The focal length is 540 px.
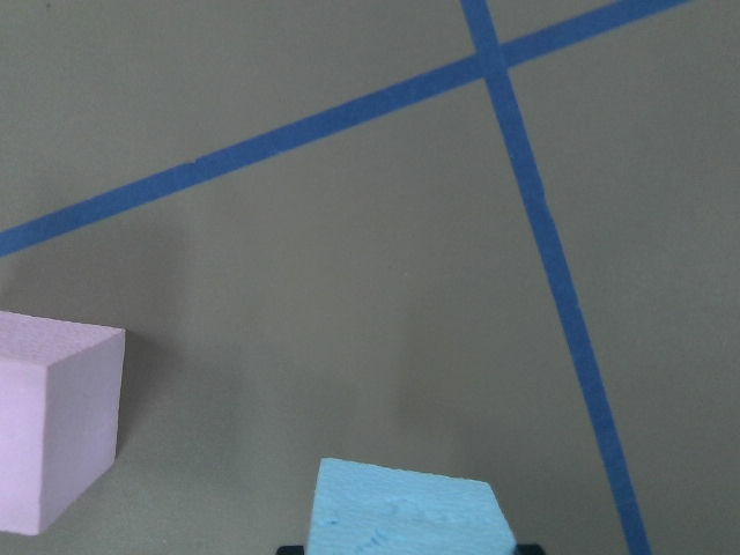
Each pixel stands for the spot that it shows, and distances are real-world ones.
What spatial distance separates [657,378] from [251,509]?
0.193 metres

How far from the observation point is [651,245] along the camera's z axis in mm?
232

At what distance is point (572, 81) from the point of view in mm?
222

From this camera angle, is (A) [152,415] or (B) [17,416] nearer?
(B) [17,416]

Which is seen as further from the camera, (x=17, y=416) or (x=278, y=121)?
(x=278, y=121)

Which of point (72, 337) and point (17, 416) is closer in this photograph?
point (17, 416)

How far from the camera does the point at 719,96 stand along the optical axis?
224mm

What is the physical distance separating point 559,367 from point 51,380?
0.200m

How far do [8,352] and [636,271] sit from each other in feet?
0.813

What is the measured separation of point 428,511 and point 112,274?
0.164 m

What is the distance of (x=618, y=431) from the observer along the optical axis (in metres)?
0.243

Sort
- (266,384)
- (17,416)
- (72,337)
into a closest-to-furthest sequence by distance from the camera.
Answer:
(17,416), (72,337), (266,384)

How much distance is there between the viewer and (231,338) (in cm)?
23.5

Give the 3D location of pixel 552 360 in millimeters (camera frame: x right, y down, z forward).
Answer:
(81, 36, 238)

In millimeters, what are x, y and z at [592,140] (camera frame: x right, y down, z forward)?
(93, -58, 225)

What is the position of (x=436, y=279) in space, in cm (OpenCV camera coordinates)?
(2.9, 0.0, 23.3)

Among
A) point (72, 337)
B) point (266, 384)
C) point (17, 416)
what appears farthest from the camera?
point (266, 384)

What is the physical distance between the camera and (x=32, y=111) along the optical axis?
8.70 inches

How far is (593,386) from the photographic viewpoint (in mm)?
240

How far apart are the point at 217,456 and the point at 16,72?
183 millimetres

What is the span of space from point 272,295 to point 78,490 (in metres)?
0.107

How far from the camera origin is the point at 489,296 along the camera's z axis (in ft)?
0.768

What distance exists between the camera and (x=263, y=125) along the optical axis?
0.731 feet
